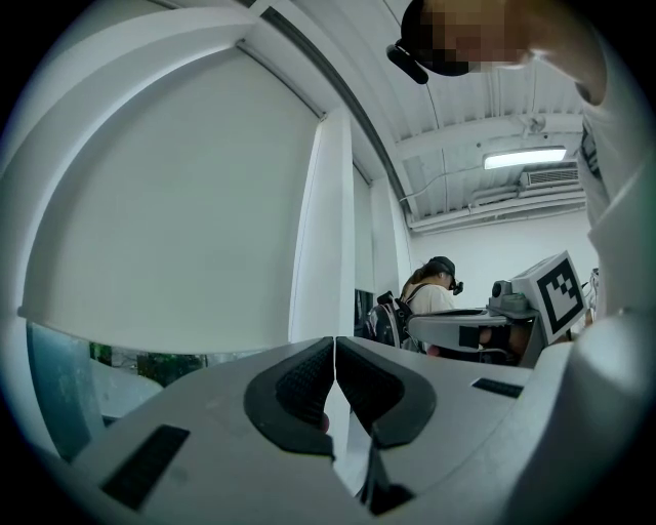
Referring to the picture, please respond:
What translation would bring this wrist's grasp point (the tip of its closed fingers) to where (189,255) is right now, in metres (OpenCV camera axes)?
(-0.339, -0.068, 0.182)

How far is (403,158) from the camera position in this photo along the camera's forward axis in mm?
1285

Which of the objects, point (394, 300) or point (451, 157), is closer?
point (394, 300)

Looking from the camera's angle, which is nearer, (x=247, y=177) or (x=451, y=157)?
(x=247, y=177)

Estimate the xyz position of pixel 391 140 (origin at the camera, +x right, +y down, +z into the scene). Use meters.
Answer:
(0.540, -1.062, 1.095)

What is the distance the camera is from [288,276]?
1.757 ft

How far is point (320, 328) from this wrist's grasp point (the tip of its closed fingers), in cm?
38.9

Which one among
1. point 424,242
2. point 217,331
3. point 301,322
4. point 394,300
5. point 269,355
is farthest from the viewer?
point 424,242

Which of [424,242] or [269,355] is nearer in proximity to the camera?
[269,355]

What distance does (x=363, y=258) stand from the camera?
3.537 ft

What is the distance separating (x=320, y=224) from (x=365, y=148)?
104.9 centimetres

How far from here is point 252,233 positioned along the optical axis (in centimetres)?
44.3

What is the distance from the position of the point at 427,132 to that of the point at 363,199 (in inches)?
39.37

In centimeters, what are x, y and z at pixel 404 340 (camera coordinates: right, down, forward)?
(34.1, 35.8, 61.7)

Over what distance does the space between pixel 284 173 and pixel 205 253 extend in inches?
17.32

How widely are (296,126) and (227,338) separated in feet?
3.245

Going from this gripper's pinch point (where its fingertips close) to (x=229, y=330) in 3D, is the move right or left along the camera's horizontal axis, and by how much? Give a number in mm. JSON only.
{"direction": "left", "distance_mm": 271}

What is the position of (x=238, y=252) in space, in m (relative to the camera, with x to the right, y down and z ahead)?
(-0.256, -0.027, 0.400)

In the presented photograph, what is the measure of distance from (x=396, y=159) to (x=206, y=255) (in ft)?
5.489

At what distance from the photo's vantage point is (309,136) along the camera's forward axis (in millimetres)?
743

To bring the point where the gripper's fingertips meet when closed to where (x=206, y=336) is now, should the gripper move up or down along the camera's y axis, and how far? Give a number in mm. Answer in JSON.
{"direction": "down", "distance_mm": 129}

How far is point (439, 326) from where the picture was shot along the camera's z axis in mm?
122

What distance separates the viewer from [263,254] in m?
0.468

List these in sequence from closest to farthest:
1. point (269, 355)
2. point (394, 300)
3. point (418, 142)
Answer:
point (269, 355) < point (394, 300) < point (418, 142)

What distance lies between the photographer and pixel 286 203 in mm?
568

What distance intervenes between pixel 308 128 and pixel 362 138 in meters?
0.540

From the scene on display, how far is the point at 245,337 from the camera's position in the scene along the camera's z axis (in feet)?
1.239
